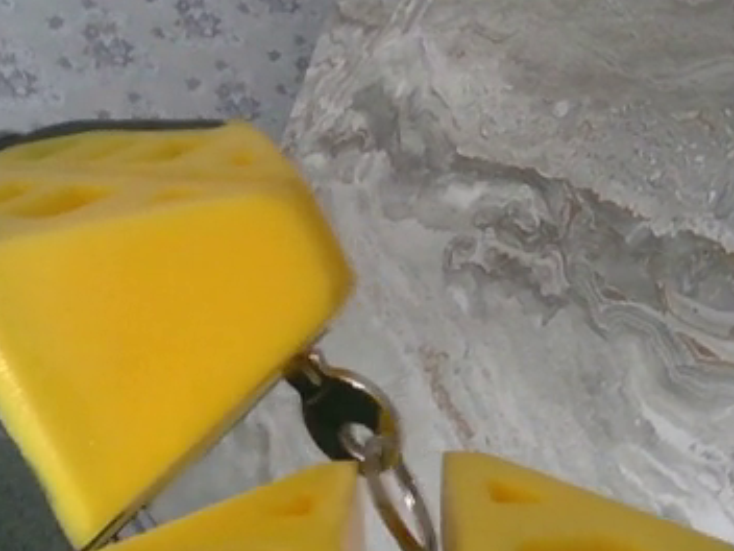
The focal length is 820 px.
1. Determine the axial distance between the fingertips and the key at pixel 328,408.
0.3 inches
